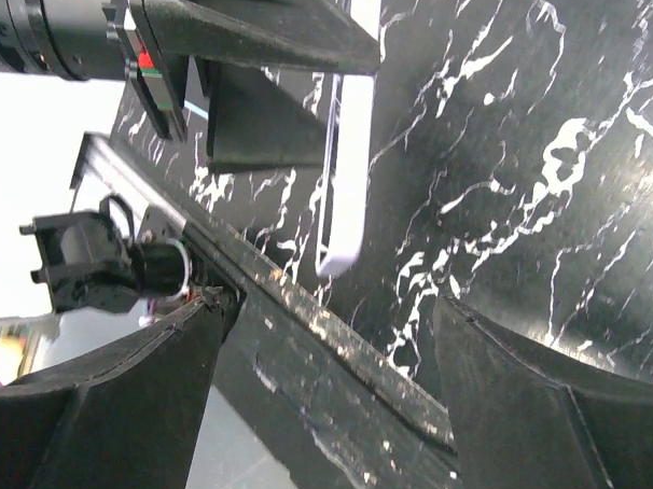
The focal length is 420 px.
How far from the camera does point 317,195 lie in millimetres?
361

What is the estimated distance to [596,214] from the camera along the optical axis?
23.7 centimetres

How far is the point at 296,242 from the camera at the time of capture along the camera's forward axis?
37.4 cm

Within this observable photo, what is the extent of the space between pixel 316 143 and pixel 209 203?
24.7cm

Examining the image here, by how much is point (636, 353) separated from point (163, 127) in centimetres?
27.0

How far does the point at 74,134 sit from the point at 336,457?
1.875 ft

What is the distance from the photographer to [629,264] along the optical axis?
22.7 cm

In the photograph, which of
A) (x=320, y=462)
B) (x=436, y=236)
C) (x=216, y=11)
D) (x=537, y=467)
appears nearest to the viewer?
(x=537, y=467)

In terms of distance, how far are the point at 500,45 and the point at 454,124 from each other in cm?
5.6

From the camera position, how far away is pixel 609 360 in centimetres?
23.0

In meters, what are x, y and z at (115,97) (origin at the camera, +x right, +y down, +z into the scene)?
(-0.298, -0.208, 0.597)

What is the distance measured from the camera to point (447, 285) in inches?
11.36

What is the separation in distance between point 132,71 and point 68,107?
528 millimetres

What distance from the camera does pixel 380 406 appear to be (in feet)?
1.057

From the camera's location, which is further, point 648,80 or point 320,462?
point 320,462

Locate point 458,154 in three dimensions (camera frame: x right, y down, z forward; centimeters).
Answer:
(9.0, -6.1, 28.7)

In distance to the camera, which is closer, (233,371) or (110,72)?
(110,72)

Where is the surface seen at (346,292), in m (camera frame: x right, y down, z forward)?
(0.016, 0.039, 0.340)

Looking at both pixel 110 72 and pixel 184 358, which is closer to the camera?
pixel 184 358

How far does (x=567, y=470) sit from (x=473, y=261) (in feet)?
0.733

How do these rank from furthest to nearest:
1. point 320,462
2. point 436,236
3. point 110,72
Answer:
point 320,462, point 436,236, point 110,72

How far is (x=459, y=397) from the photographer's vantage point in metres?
0.116

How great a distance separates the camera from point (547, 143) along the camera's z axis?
0.832 feet
